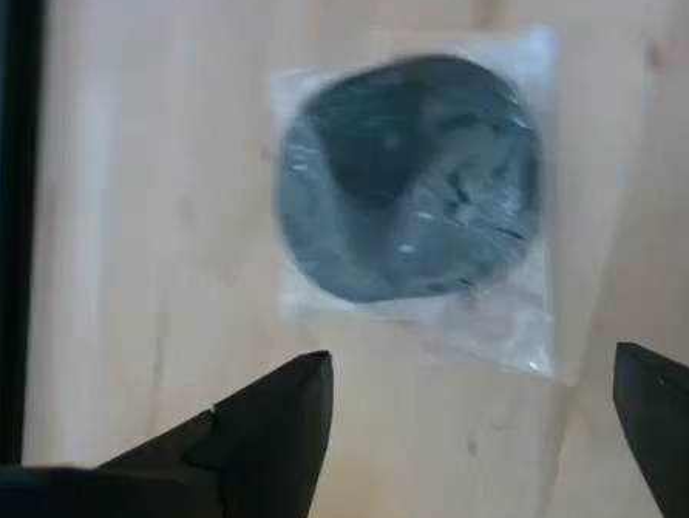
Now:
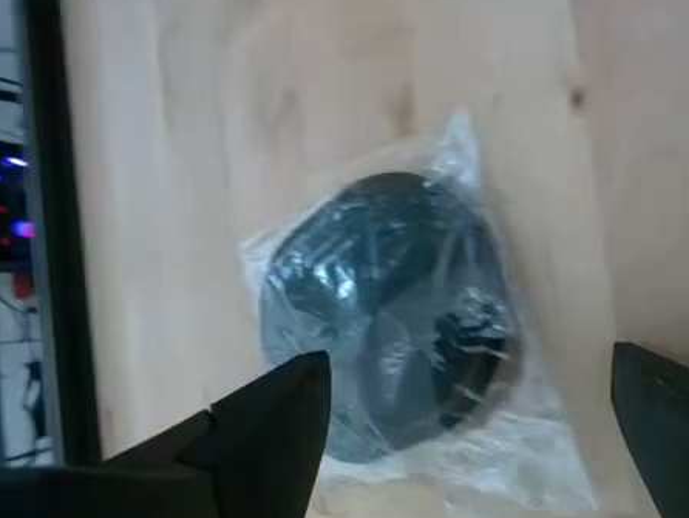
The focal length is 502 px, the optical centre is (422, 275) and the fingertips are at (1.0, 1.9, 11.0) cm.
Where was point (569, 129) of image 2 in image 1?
[636, 78]
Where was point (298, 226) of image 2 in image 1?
[347, 77]
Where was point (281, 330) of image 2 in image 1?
[301, 175]
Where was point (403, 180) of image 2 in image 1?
[469, 69]
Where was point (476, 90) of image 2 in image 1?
[565, 16]
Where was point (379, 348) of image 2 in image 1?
[401, 212]
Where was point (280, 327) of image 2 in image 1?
[300, 172]
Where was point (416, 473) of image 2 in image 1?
[400, 320]
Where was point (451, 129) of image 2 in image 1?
[530, 40]
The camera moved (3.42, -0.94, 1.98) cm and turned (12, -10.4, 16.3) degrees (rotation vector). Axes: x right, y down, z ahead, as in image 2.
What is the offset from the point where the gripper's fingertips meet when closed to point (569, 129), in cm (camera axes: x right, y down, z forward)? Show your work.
In image 1: (636, 78)
Lens distortion: small
With the camera's turn undone = (636, 78) rotated by (-12, 10.4, -16.3) degrees = (679, 115)
Parallax in x = 679 − 569 = 110 px
Pixels from centre = 679 − 422 = 257 px
Depth = (focal length × move right − pixels from centre × move ahead) / parallax = (502 × 3.42 − 257 × 1.98) / 110 = (1716.84 − 508.86) / 110 = 1207.98 / 110 = 11.0 cm
Right of the camera = (x − centre x) × depth / focal length = (569 − 422) × 11.0 / 502 = 3.2 cm
Down from the camera = (y − centre y) × depth / focal length = (129 − 275) × 11.0 / 502 = -3.2 cm
Offset = (right, down, depth) − fingertips = (3.2, -3.2, 11.0) − (1.0, 1.9, 11.0) = (2.2, -5.1, 0.0) cm
If I closed now, would that point be between the fingertips? no
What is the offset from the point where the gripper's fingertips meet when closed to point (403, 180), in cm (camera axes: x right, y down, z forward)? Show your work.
In image 1: (469, 69)
Lens distortion: small
With the camera's turn undone = (469, 69) rotated by (-12, 10.4, -16.3) degrees = (513, 162)
Parallax in x = 513 − 403 = 110 px
Pixels from centre = 513 − 422 = 91 px
Depth = (focal length × move right − pixels from centre × move ahead) / parallax = (502 × 3.42 − 91 × 1.98) / 110 = (1716.84 − 180.18) / 110 = 1536.66 / 110 = 14.0 cm
Right of the camera = (x − centre x) × depth / focal length = (403 − 422) × 14.0 / 502 = -0.5 cm
Down from the camera = (y − centre y) × depth / focal length = (180 − 275) × 14.0 / 502 = -2.6 cm
Offset = (right, down, depth) − fingertips = (-0.5, -2.6, 14.0) − (1.0, 1.9, 11.0) = (-1.5, -4.5, 3.0) cm
If I closed now, would that point be between the fingertips? no
